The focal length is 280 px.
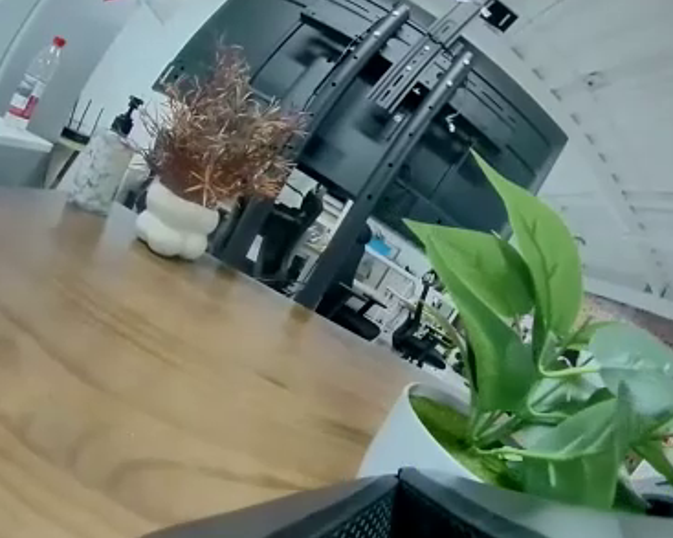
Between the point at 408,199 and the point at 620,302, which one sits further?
the point at 620,302

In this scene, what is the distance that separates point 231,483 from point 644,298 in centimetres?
485.4

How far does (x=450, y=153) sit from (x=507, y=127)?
7.16 inches

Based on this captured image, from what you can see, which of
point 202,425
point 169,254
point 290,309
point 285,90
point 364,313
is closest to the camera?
point 202,425

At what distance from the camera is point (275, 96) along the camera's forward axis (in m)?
0.747

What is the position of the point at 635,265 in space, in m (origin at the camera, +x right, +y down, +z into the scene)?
(3.927, -0.327, 2.489)

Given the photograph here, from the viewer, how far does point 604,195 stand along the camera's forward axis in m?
1.987

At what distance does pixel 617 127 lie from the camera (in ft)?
5.096

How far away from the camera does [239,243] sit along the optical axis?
668 millimetres

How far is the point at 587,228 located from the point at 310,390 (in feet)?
14.107

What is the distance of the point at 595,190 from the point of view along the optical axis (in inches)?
90.23

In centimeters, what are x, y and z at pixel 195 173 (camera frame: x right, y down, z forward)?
(-17.5, -12.2, 34.4)

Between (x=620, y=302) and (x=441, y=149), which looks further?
(x=620, y=302)

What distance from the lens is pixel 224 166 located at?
362 mm

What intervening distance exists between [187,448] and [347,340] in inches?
14.25

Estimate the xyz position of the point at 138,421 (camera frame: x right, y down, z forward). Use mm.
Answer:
(-111, 74, 123)

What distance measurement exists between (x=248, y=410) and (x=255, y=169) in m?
0.320

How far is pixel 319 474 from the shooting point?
0.479 feet

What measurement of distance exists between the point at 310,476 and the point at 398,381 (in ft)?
0.944

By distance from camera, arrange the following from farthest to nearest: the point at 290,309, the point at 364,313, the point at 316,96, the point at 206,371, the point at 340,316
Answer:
1. the point at 364,313
2. the point at 340,316
3. the point at 316,96
4. the point at 290,309
5. the point at 206,371

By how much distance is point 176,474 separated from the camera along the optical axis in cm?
10.5

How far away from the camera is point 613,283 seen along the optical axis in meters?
2.964

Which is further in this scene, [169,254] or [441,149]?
[441,149]
